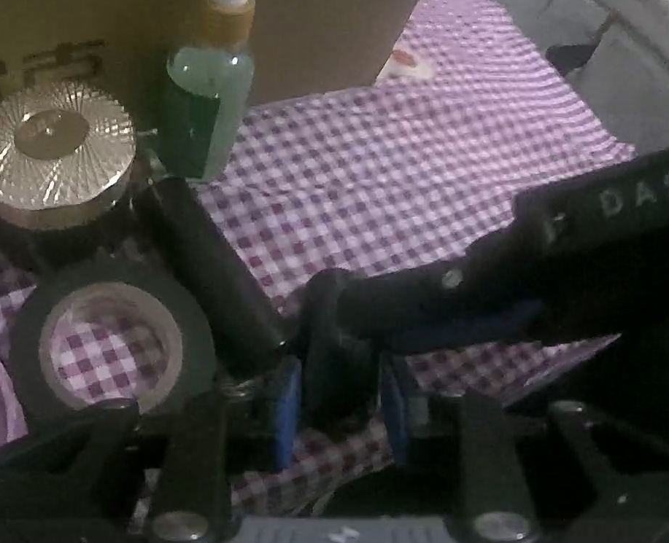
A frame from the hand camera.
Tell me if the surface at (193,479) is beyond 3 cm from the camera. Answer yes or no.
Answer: Yes
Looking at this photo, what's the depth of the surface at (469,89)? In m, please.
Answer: 0.332 m, roughly.
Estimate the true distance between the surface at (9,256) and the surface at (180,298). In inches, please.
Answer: Roughly 2.7 in.
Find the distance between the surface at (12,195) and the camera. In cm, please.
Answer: Estimated at 14.4 cm.
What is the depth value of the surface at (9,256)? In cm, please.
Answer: About 17.2 cm.
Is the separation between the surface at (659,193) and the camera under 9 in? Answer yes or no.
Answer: Yes
